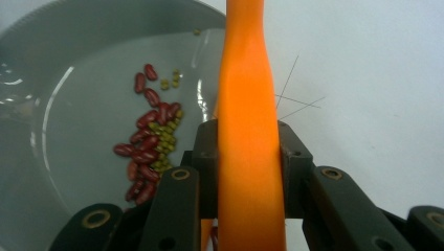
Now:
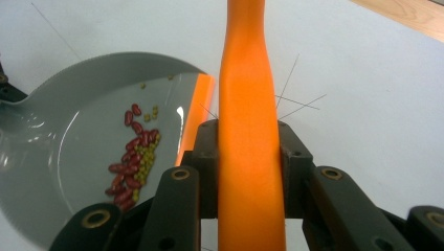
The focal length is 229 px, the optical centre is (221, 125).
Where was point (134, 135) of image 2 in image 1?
[148, 107]
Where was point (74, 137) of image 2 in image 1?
[66, 103]
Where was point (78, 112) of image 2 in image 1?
[70, 68]
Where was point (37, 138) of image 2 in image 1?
[11, 100]
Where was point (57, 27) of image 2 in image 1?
out of view
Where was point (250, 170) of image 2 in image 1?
moved
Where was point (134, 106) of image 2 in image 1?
[148, 67]
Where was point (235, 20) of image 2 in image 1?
moved
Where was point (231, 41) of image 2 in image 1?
moved
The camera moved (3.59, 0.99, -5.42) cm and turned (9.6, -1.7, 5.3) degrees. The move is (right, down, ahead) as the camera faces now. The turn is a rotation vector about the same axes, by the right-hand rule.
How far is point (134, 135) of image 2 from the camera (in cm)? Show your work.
In image 1: (148, 107)
Lens distortion: small
Without the rotation = (148, 107) rotated by (-9.6, 1.7, -5.3) degrees = (156, 152)
Parallax in x = 156 - 134 = 22 px
Pixels from centre = 156 - 221 = -65 px
Depth = (focal length * move right - pixels from centre * move ahead) / parallax = (229 * 3.59 - (-65) * (-5.42)) / 22 = (822.11 - 352.3) / 22 = 469.81 / 22 = 21.4 cm
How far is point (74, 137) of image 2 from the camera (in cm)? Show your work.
In image 1: (66, 103)
Lens distortion: small
Without the rotation = (66, 103) rotated by (-9.6, 1.7, -5.3) degrees = (76, 155)
Parallax in y = 155 - 137 = 18 px
Pixels from centre = 155 - 125 = 30 px
Depth = (focal length * move down - pixels from centre * move ahead) / parallax = (229 * 0.99 - 30 * (-5.42)) / 18 = (226.71 - (-162.6)) / 18 = 389.31 / 18 = 21.6 cm
